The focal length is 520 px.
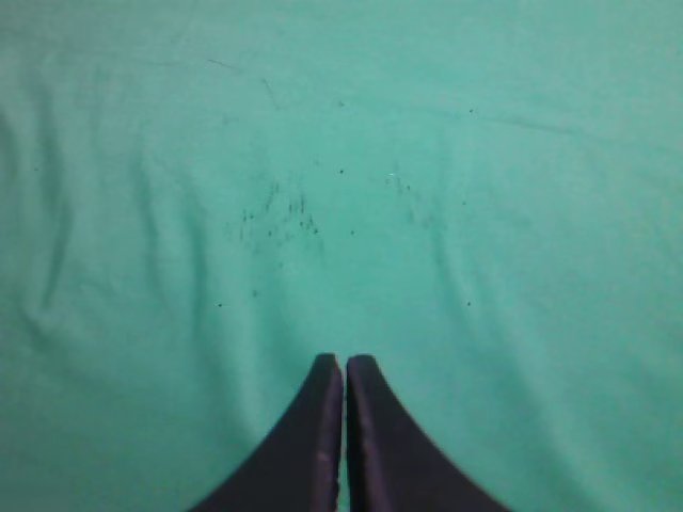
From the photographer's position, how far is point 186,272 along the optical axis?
0.31 metres

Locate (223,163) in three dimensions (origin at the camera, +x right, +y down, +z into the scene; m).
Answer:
(-0.079, -0.048, 0.345)

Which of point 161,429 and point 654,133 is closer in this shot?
point 161,429

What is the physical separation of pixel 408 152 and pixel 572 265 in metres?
0.12

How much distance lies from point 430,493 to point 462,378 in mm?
215

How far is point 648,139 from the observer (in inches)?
12.78

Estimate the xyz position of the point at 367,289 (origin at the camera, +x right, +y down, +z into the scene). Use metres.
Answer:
(0.014, 0.030, 0.298)

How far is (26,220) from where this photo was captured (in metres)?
0.34

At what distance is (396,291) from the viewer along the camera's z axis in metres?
0.30

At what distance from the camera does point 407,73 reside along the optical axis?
0.36 metres

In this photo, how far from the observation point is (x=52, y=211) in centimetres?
34.0

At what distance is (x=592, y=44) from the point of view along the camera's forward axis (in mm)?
361

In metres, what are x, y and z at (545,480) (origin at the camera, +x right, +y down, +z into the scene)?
(0.095, 0.114, 0.248)

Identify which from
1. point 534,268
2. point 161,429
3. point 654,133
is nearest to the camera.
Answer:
point 161,429

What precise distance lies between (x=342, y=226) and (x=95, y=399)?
16.5 centimetres

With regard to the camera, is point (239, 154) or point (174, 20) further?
point (174, 20)

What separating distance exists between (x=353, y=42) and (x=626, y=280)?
9.46 inches

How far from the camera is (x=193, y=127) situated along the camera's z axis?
360mm

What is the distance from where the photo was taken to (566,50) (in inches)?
14.20

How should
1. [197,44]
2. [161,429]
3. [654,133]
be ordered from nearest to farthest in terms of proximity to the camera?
[161,429]
[654,133]
[197,44]

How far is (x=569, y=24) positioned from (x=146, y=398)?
36.4 centimetres

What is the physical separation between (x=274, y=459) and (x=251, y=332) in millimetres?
223

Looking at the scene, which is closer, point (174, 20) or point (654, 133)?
point (654, 133)
